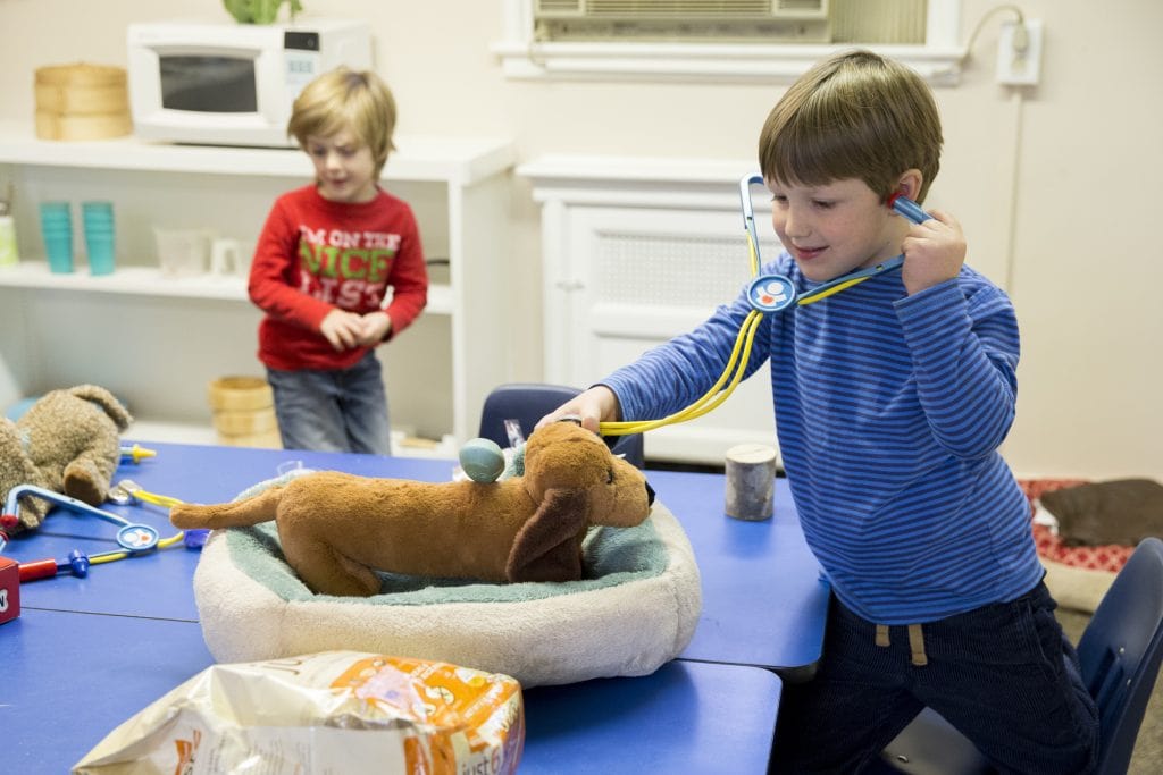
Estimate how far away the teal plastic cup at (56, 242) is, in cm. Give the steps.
Edge pixels: (54, 201), (61, 274)
Physical span ≈ 18.1 cm
Span in the image = √((61 − 54)² + (274 − 201)²) = 73 px
Focal length ≈ 1300 px
Depth = focal length × physical span ÷ span in the image = 1300 × 18.1 ÷ 73 = 322.3 cm
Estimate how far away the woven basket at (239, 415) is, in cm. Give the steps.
Edge pixels: (210, 410), (275, 410)
Physical span ≈ 16.1 cm
Span in the image = 275 − 210 = 65 px
Depth = focal length × physical span ÷ span in the image = 1300 × 16.1 ÷ 65 = 322.0 cm
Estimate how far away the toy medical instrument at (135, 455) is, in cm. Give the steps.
Edge pixels: (119, 449), (156, 455)
Physical span ≈ 5.2 cm
Span in the image = √((156 − 119)² + (455 − 449)²) = 37 px
Depth = focal length × physical span ÷ span in the image = 1300 × 5.2 ÷ 37 = 182.7 cm
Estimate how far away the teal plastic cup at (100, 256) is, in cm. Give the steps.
Edge pixels: (99, 236), (99, 276)
Physical span ≈ 9.8 cm
Span in the image = 276 − 236 = 40 px
Depth = focal length × physical span ÷ span in the image = 1300 × 9.8 ÷ 40 = 318.5 cm
